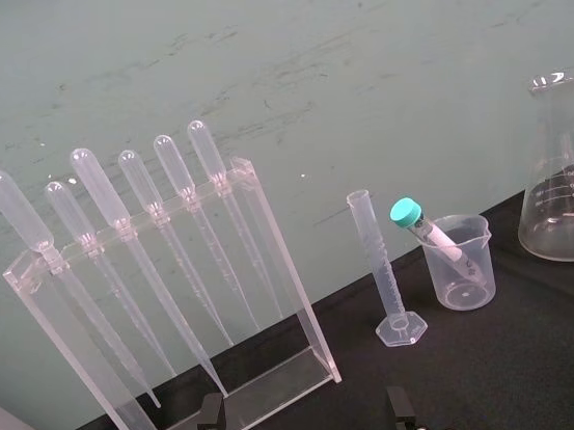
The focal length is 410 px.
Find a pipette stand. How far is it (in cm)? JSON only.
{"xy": [302, 373], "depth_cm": 33.0}
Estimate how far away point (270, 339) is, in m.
0.389
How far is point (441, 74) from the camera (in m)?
0.646
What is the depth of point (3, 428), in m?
0.275
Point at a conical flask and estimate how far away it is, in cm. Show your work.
Pixel: (570, 217)
Edge pixels: (568, 70), (568, 261)
Size in pixels = 261 - 70 = 191 px
Physical size: about 14.3 cm
Depth = focal length * physical size / size in pixels = 410 * 14.3 / 191 = 30.7 cm
